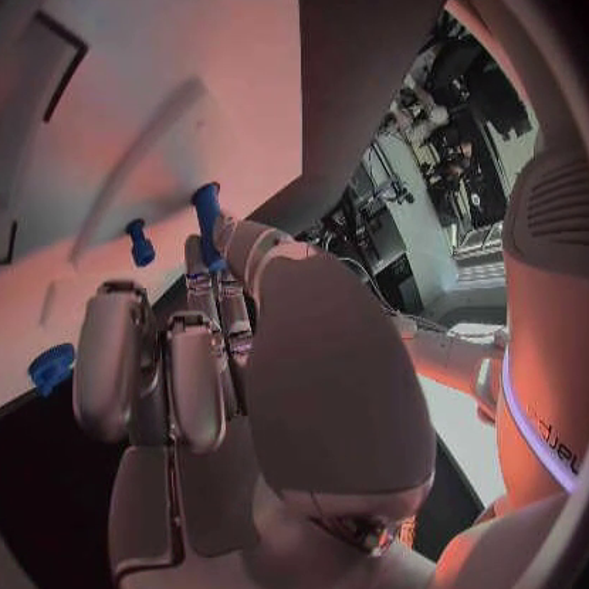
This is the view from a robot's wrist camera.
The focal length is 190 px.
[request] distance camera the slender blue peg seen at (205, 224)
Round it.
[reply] 0.12 m
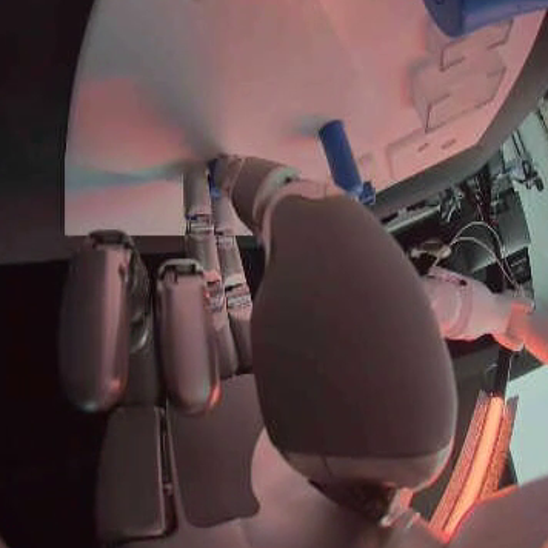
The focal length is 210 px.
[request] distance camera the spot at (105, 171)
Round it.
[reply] 0.09 m
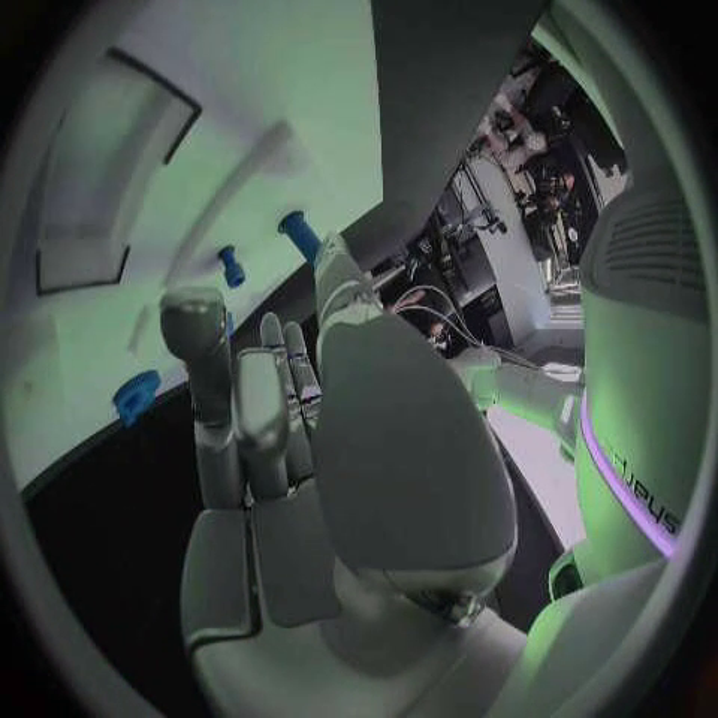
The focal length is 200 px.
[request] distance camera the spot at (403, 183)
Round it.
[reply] 0.20 m
